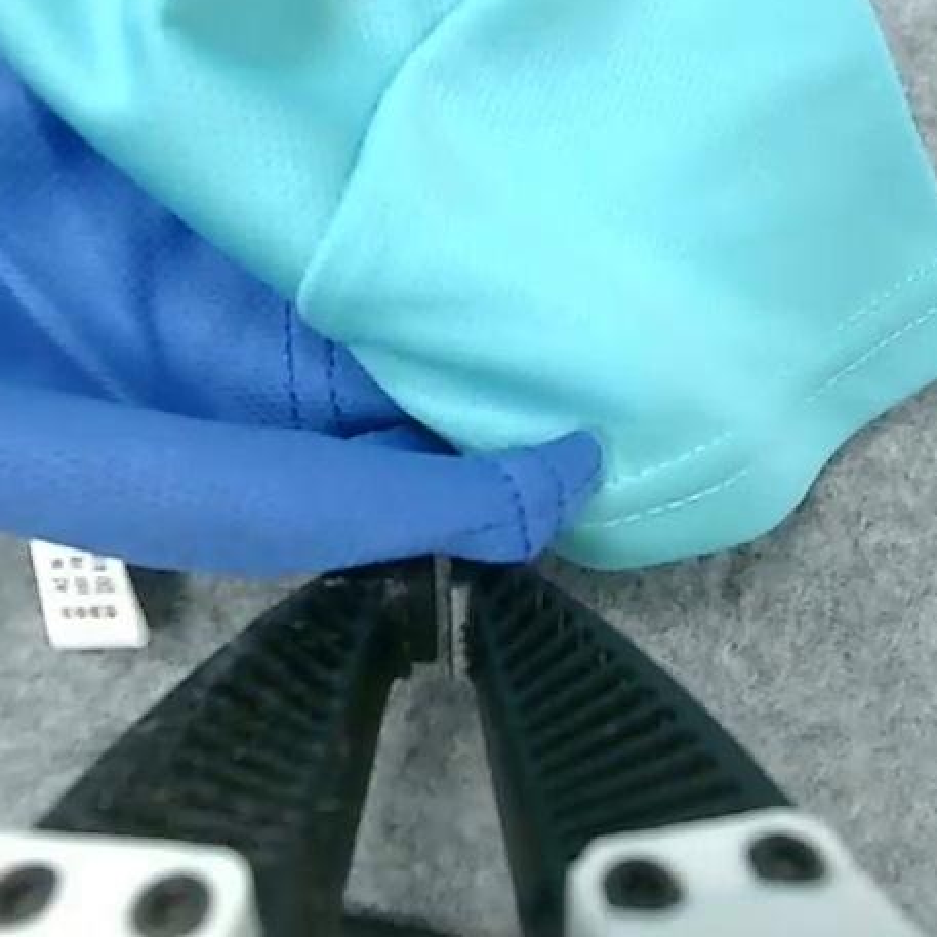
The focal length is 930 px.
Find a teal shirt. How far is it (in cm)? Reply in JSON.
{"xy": [616, 197], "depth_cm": 13.0}
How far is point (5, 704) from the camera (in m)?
0.128
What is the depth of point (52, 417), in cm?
9.8
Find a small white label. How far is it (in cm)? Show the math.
Pixel: (87, 593)
Endpoints: (42, 603), (132, 585)
Size in pixels = √((132 − 42)² + (603 − 585)²) = 92 px
Actual size ≈ 1.2 cm
Depth = focal length × actual size / size in pixels = 930 × 1.2 / 92 = 12.1 cm
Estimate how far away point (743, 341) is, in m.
0.135
